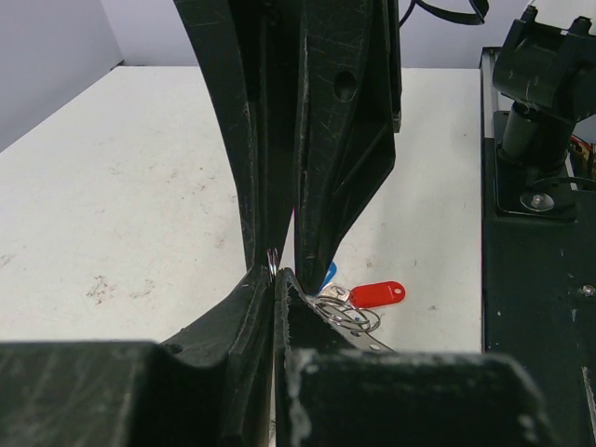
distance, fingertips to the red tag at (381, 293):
222 millimetres
